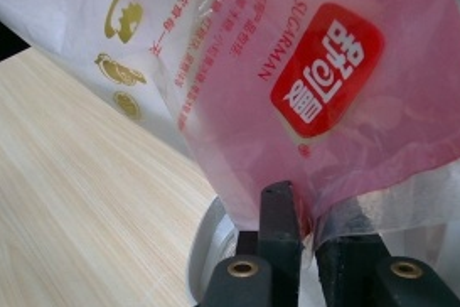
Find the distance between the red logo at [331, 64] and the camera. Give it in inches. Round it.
3 in
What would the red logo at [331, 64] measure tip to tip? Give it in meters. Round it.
0.03 m
